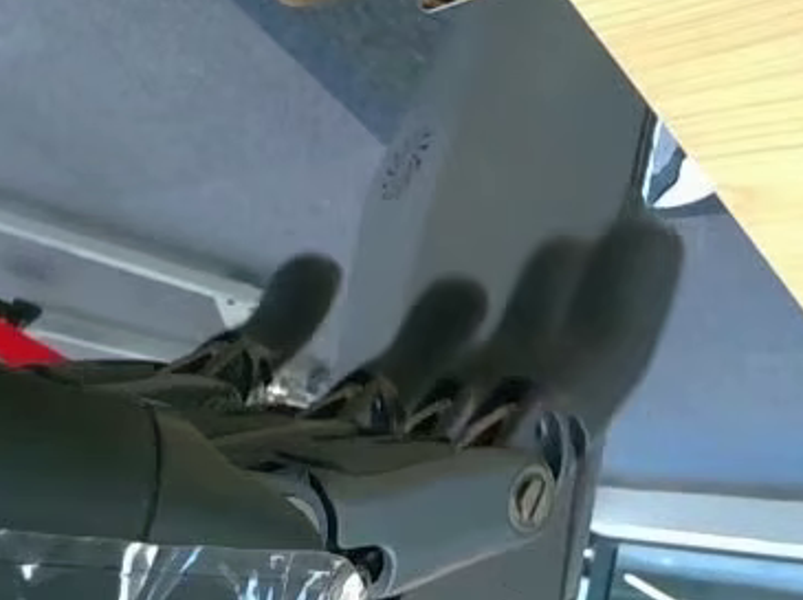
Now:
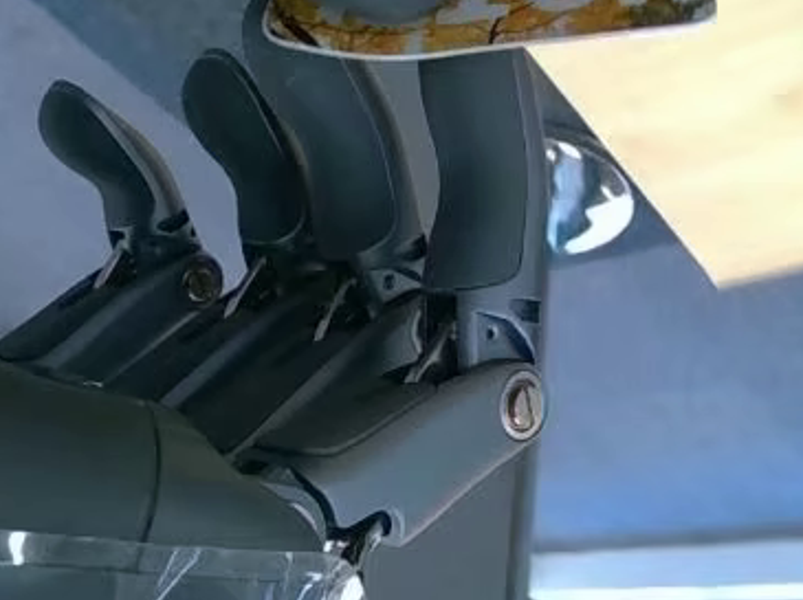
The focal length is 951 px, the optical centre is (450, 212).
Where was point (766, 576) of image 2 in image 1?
out of view
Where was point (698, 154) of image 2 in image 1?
out of view
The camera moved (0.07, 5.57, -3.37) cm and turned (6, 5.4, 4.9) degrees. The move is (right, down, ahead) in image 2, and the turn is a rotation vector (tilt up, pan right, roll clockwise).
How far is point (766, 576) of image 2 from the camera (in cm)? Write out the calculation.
In image 1: out of view, so can't triangulate
Depth ≈ 216.7 cm
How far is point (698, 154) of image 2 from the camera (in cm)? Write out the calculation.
In image 1: out of view, so can't triangulate
Depth ≈ 42.2 cm
